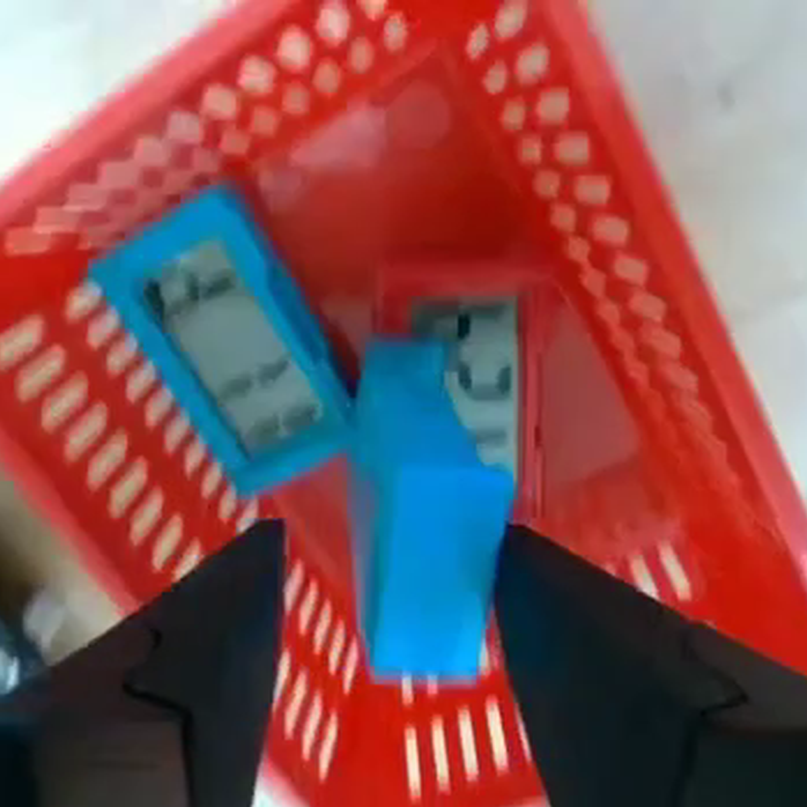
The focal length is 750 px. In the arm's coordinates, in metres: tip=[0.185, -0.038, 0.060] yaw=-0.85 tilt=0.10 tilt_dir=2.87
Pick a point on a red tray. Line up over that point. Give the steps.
Red tray: pixel (415, 126)
Where the gripper would land: (385, 554)
Gap right in the image ≈ 0.003 m
Gap up in the image ≈ 0.057 m
Image right, in the arm's axes = (cos(yaw), sin(yaw)) = (cos(-0.85), sin(-0.85)) = (0.660, -0.751)
Image up, in the arm's axes = (-sin(yaw), cos(yaw)) = (0.751, 0.660)
Move = gap right · image right + gap up · image up = 0.003 · (0.660, -0.751) + 0.057 · (0.751, 0.660) = (0.045, 0.035) m
New position = tip + move = (0.185, -0.038) + (0.045, 0.035) = (0.230, -0.003) m
Distance to move = √(0.045² + 0.035²) = 0.057 m
Lined up to begin with (within 0.02 m)? 0.057 ≥ 0.02, so no
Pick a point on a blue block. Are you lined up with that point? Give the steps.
Blue block: pixel (431, 498)
Where the gripper would land: (385, 554)
Gap right in the image ≈ 0.005 m
Gap up in the image ≈ 0.015 m
Image right, in the arm's axes = (cos(yaw), sin(yaw)) = (cos(-0.85), sin(-0.85)) = (0.660, -0.751)
Image up, in the arm's axes = (-sin(yaw), cos(yaw)) = (0.751, 0.660)
Move = gap right · image right + gap up · image up = 0.005 · (0.660, -0.751) + 0.015 · (0.751, 0.660) = (0.015, 0.006) m
New position = tip + move = (0.185, -0.038) + (0.015, 0.006) = (0.200, -0.032) m
Distance to move = √(0.015² + 0.006²) = 0.016 m
Lined up (within 0.02 m)? 0.016 < 0.02, so yes
